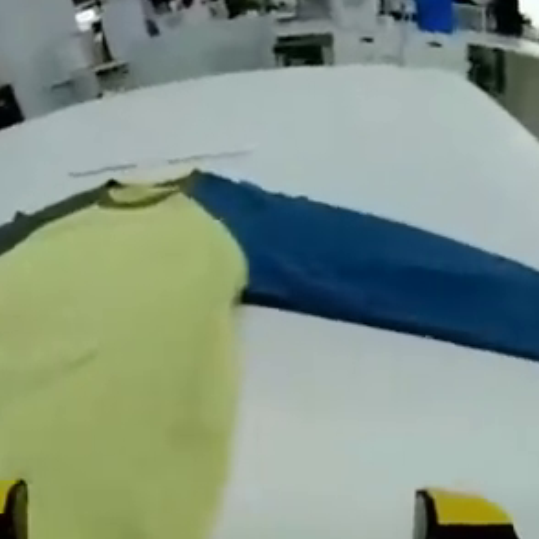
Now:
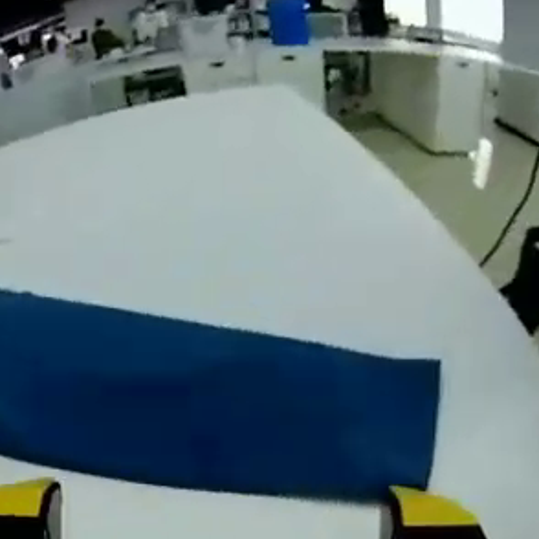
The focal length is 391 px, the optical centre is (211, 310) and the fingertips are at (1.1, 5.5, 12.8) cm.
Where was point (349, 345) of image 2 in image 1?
out of view
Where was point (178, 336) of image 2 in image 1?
[455, 250]
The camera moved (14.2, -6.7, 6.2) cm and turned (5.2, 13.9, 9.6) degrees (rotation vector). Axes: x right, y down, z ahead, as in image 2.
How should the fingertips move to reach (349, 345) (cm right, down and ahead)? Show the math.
Same point in image 1: out of view, so can't triangulate
Depth ≈ 22.2 cm
Right of the camera ≈ 8.2 cm
Down from the camera ≈ 2.1 cm
From the fingertips = (right, down, depth) - fingertips = (8.2, 2.1, 22.2) - (1.1, 5.5, 12.8) = (7.1, -3.4, 9.4) cm
Between the fingers? no
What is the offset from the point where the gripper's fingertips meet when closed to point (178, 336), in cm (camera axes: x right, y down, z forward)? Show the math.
Same point in image 1: (455, 250)
Lens distortion: too large to triangulate
Depth ≈ 24.9 cm
Right of the camera = (x - centre x) * depth / focal length = (178 - 211) * 24.9 / 391 = -2.1 cm
Down from the camera = (y - centre y) * depth / focal length = (336 - 310) * 24.9 / 391 = 1.7 cm
From the fingertips = (right, down, depth) - fingertips = (-2.1, 1.7, 24.9) - (1.1, 5.5, 12.8) = (-3.2, -3.8, 12.1) cm
Between the fingers? no
